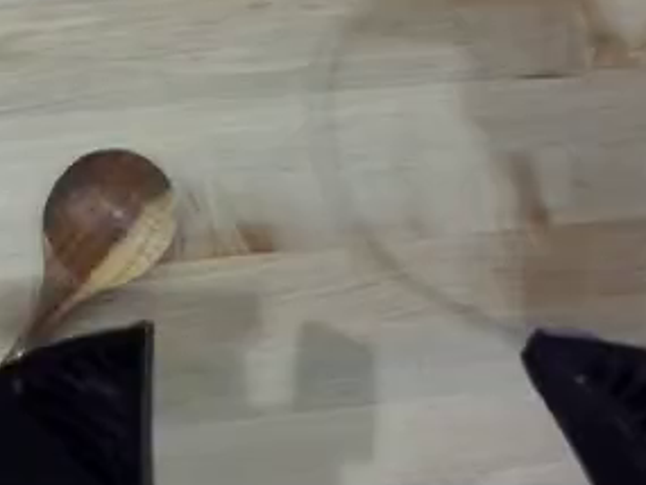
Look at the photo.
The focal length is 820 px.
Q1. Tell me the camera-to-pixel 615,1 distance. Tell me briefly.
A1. The range from the camera to pixel 615,1 is 56.0 cm.

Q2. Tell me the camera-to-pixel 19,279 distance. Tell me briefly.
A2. The range from the camera to pixel 19,279 is 43.4 cm.

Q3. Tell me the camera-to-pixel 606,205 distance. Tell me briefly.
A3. The range from the camera to pixel 606,205 is 53.8 cm.

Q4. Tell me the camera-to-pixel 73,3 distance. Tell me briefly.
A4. The range from the camera to pixel 73,3 is 46.5 cm.

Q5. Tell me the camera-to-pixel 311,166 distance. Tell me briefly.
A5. The range from the camera to pixel 311,166 is 49.1 cm.

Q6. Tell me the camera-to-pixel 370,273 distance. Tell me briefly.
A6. The range from the camera to pixel 370,273 is 49.1 cm.

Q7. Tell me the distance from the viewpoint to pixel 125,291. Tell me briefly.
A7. The range from the camera to pixel 125,291 is 45.0 cm.

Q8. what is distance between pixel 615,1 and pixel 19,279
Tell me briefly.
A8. Pixel 615,1 and pixel 19,279 sit about 39.9 cm from each other.

